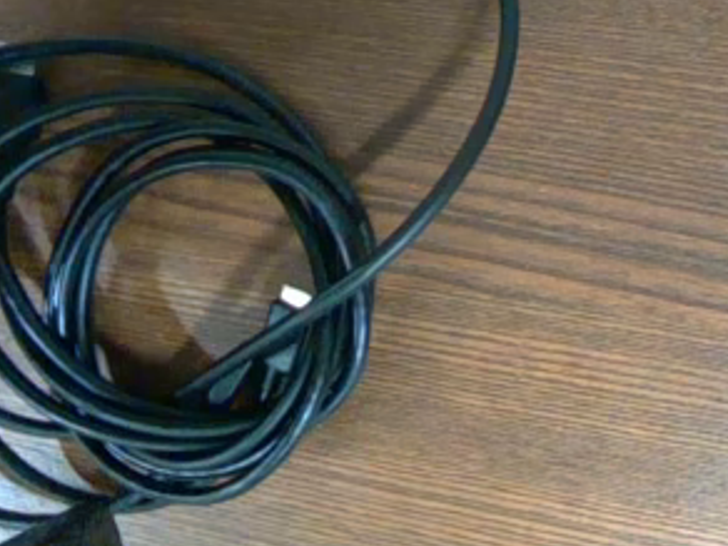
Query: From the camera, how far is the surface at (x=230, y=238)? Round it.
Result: 11 inches.
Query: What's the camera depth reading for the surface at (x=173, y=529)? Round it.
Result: 11 inches.
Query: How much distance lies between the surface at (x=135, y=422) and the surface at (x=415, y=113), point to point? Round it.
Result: 5 inches.
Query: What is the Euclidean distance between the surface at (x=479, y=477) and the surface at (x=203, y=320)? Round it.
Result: 4 inches.
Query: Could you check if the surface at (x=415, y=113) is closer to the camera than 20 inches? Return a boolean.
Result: True
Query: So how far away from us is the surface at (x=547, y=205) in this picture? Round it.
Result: 10 inches.
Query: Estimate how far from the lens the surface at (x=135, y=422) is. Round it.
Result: 11 inches.
